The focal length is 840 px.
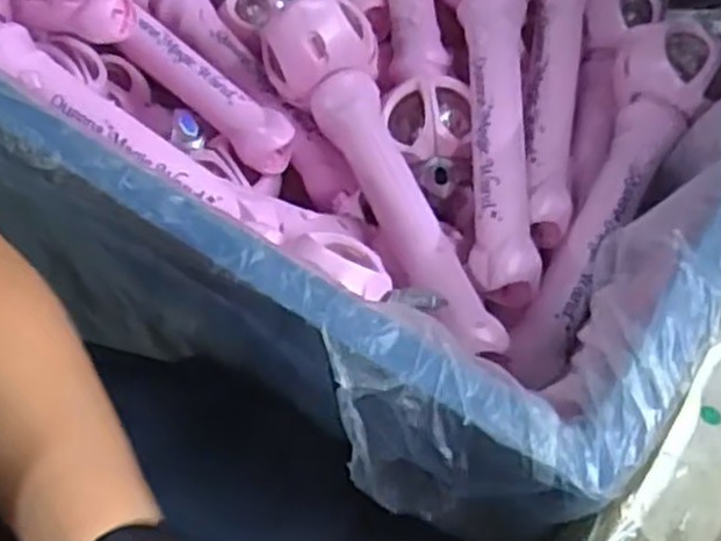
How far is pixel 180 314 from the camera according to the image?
21.56 inches

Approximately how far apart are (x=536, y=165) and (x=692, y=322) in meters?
0.253

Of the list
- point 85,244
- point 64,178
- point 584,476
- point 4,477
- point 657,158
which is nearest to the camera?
point 4,477

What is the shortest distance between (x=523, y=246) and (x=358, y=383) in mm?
247

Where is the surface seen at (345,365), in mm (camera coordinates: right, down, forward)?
(-8, 44, 387)

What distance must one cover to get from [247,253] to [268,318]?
42 millimetres

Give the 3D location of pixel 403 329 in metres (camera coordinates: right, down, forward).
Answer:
(0.019, 0.028, 0.398)

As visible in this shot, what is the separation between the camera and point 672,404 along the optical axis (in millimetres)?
398

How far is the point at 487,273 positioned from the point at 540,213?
7.2 centimetres

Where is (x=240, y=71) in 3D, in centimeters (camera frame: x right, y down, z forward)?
(-10.1, -16.7, 69.4)

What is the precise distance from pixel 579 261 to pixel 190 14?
38.1cm

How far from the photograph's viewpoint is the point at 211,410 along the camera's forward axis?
51.4 centimetres

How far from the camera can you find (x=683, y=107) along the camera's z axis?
681 millimetres

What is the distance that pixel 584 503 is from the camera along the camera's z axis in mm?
383

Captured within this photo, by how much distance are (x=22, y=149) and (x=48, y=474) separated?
203mm

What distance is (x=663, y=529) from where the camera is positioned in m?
0.393

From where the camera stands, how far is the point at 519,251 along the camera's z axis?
59.4 cm

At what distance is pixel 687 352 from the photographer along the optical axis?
409 mm

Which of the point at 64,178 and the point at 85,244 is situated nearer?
the point at 64,178

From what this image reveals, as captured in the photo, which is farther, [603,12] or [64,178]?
[603,12]

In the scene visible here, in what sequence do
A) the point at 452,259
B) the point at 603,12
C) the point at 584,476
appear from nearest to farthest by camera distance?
the point at 584,476
the point at 452,259
the point at 603,12

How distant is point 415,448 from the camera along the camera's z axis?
399 mm

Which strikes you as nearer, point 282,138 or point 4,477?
point 4,477
